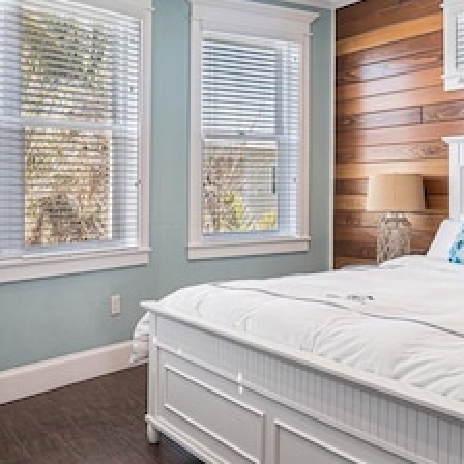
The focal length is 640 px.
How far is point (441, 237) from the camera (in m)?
3.867
